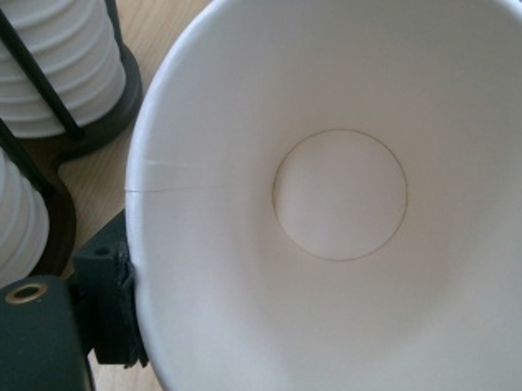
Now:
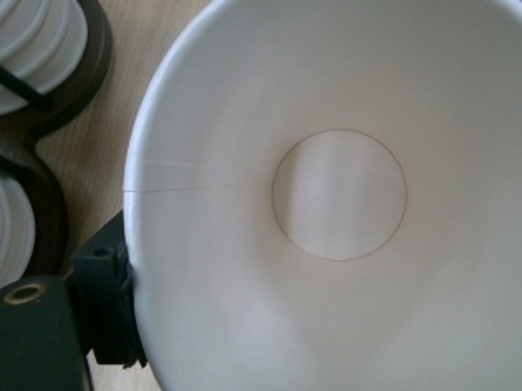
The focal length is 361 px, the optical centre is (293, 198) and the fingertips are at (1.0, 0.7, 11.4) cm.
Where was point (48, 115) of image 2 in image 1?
[79, 144]
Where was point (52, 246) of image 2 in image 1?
[59, 253]
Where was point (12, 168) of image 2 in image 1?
[41, 181]
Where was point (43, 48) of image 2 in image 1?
[93, 90]
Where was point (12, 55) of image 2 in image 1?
[68, 91]
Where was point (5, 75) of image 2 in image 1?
[59, 104]
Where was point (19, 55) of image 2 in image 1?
[73, 91]
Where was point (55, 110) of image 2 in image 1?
[85, 140]
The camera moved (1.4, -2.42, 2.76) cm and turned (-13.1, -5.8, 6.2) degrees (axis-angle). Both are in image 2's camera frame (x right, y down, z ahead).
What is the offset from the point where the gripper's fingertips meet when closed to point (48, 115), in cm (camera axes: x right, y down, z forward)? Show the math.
In image 1: (79, 144)
Lens distortion: small
With the camera's turn undone = (79, 144) rotated by (13.1, 5.8, -6.2) degrees = (107, 83)
Parallax in x = 107 - 48 = 59 px
Pixels from centre = 107 - 293 = -186 px
Depth = (focal length * move right - pixels from centre * move ahead) / parallax = (361 * 1.4 - (-186) * 2.76) / 59 = (505.4 - (-513.36)) / 59 = 1018.76 / 59 = 17.3 cm
Right of the camera ~ -11.9 cm
Down from the camera ~ -4.1 cm
From the fingertips = (right, down, depth) - fingertips = (-11.9, -4.1, 17.3) - (1.0, 0.7, 11.4) = (-12.9, -4.8, 5.9) cm
Between the fingers? no
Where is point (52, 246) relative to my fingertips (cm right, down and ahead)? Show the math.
In image 1: (59, 253)
Lens distortion: small
With the camera's turn undone = (59, 253) rotated by (13.1, 5.8, -6.2) degrees = (113, 191)
Parallax in x = 113 - 52 = 61 px
Pixels from centre = 113 - 293 = -180 px
Depth = (focal length * move right - pixels from centre * move ahead) / parallax = (361 * 1.4 - (-180) * 2.76) / 61 = (505.4 - (-496.8)) / 61 = 1002.2 / 61 = 16.4 cm
Right of the camera ~ -11.1 cm
Down from the camera ~ 2.2 cm
From the fingertips = (right, down, depth) - fingertips = (-11.1, 2.2, 16.4) - (1.0, 0.7, 11.4) = (-12.1, 1.5, 5.0) cm
Between the fingers? no
